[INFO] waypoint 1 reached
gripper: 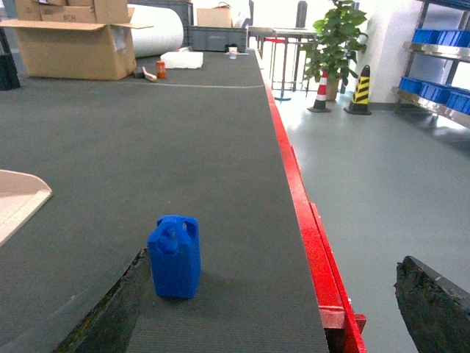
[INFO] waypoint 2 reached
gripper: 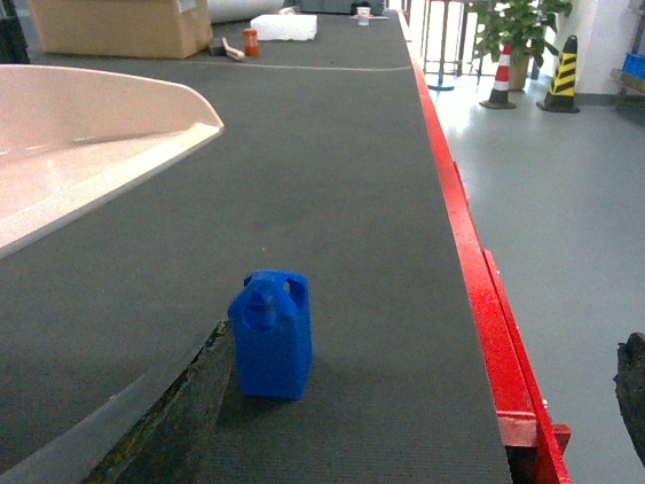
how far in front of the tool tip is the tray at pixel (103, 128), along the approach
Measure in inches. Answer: 9.5 in.
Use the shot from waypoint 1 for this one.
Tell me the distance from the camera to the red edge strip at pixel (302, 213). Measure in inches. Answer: 19.8 in.
